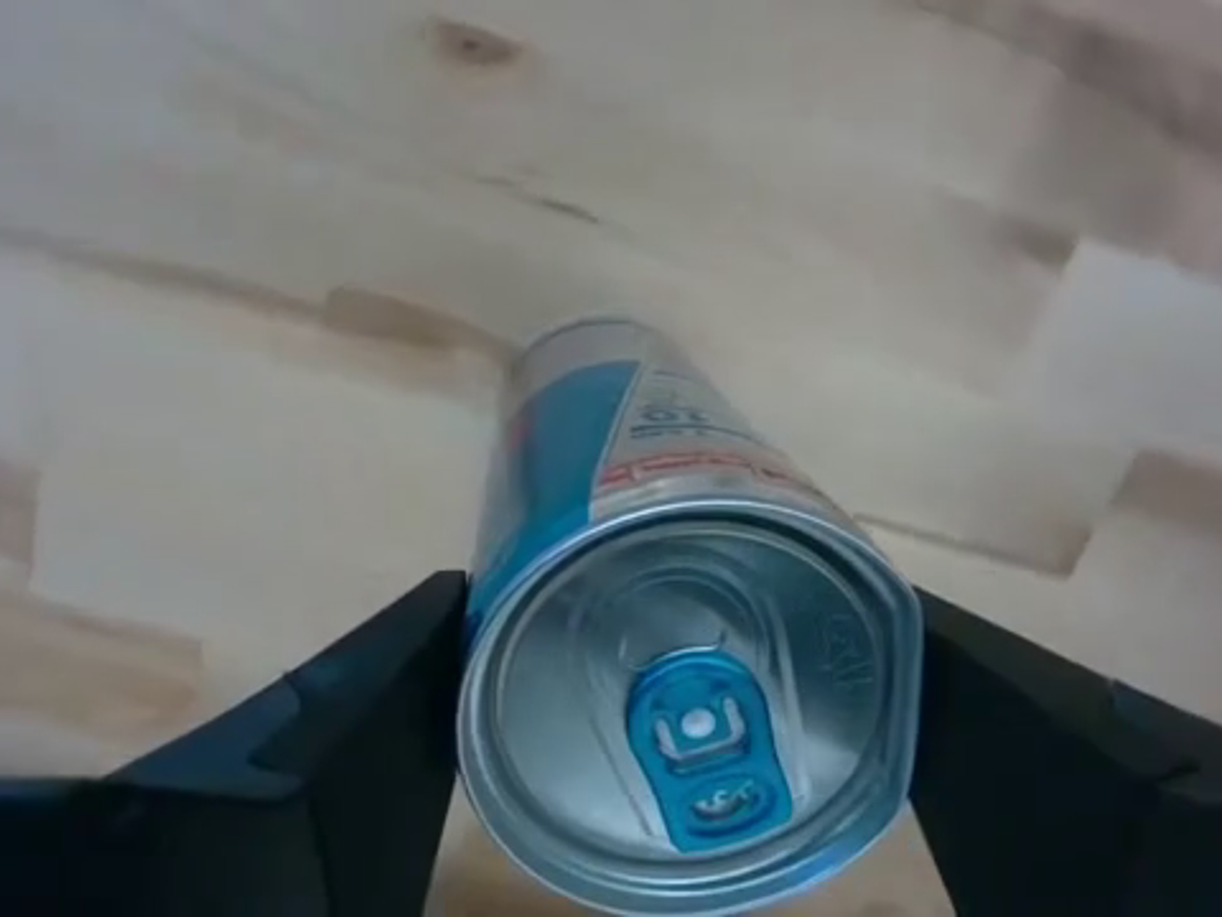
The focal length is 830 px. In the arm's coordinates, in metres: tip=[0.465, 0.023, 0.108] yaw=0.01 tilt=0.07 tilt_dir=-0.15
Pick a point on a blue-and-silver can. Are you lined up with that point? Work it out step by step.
Blue-and-silver can: at (686, 699)
Spot straight below the gripper: (671, 609)
Error right in the picture ≈ -0.001 m
Error up in the picture ≈ -0.001 m
Picture right, in the arm's axes = (cos(yaw), sin(yaw)) = (cos(0.01), sin(0.01)) = (1.000, 0.010)
Picture up, in the arm's axes = (-sin(yaw), cos(yaw)) = (-0.010, 1.000)
Move = error right * picture right + error up * picture up = -0.001 * (1.000, 0.010) + (-0.001) * (-0.010, 1.000) = (-0.001, -0.001) m
Goal = tip + move = (0.465, 0.023) + (-0.001, -0.001) = (0.464, 0.022) m
Distance to move = sqrt((-0.001)^2 + (-0.001)^2) = 0.001 m
Lined up (within 0.02 m)? 0.001 < 0.02, so yes
